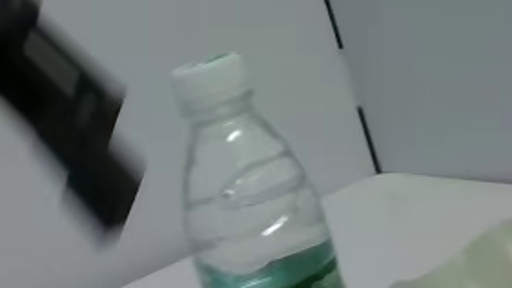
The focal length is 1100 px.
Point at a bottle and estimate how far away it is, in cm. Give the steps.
Location: (261, 283)
Endpoints: (202, 286), (334, 247)
Size in pixels = √((334 - 202)² + (286 - 247)²) = 138 px
Real size ≈ 5.9 cm
Depth = focal length · real size / size in pixels = 1100 · 5.9 / 138 = 47.0 cm
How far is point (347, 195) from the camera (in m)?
0.906
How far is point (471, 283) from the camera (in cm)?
50.3
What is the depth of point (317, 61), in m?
0.930
